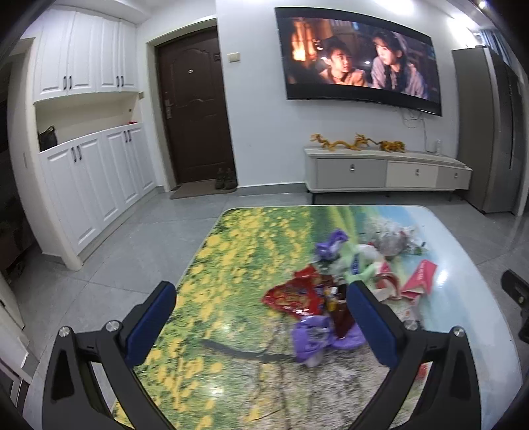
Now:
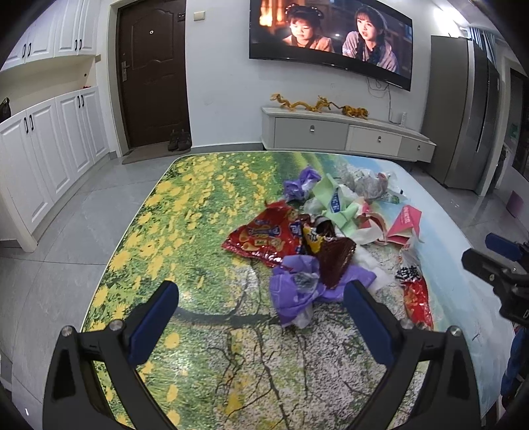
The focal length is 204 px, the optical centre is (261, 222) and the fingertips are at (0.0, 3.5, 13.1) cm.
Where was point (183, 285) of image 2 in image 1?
[228, 328]
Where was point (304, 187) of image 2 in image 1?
[332, 248]
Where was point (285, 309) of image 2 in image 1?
[300, 353]
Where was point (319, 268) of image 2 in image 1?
[333, 323]
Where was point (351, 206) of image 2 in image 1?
[369, 268]
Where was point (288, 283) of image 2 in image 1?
[303, 335]
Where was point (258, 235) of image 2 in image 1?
[289, 293]
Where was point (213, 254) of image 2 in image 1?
[253, 305]
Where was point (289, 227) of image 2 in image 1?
[313, 289]
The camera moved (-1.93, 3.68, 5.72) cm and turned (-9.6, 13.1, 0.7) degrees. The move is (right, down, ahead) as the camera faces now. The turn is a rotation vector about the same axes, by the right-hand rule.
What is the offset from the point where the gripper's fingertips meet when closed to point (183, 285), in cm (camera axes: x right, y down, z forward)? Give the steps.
In image 1: (228, 328)
Lens distortion: too large to triangulate
Depth ≈ 19.0 cm
Right of the camera ≈ -8.0 cm
Down from the camera ≈ 6.4 cm
Offset = (right, down, depth) − fingertips = (-8.0, 6.4, 19.0) − (0.0, 3.5, 13.1) = (-8.0, 2.9, 5.9) cm
If I closed now, would that point be between the fingertips? no
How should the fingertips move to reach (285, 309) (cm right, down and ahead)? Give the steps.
In image 1: (300, 353)
Lens distortion: too large to triangulate
Depth ≈ 14.2 cm
Right of the camera ≈ 1.8 cm
Down from the camera ≈ 6.5 cm
Offset = (right, down, depth) − fingertips = (1.8, 6.5, 14.2) − (0.0, 3.5, 13.1) = (1.8, 3.0, 1.1) cm
If I closed now, would that point be between the fingertips? no
